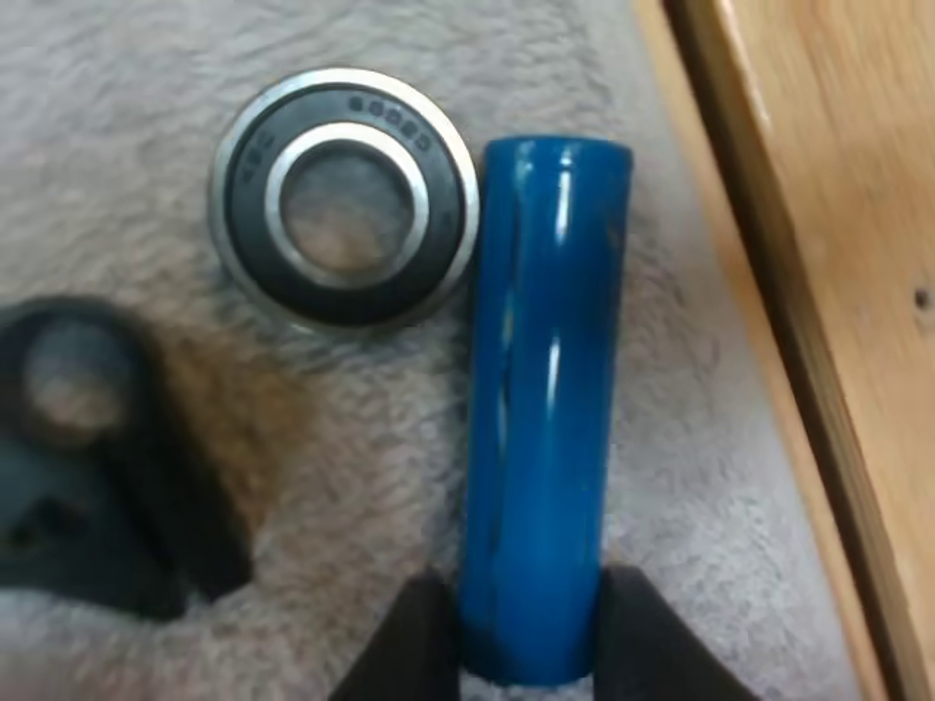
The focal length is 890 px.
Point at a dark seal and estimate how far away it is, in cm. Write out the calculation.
Position in the image: (247, 206)
Edges: (209, 193), (478, 205)
Size in pixels = √((478 - 209)² + (205 - 193)²) = 269 px
True size ≈ 3.0 cm
Distance = focal length × true size / size in pixels = 890 × 3.0 / 269 = 9.9 cm
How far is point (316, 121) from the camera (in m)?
0.10
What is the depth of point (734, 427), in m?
0.12
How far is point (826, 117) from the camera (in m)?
0.11
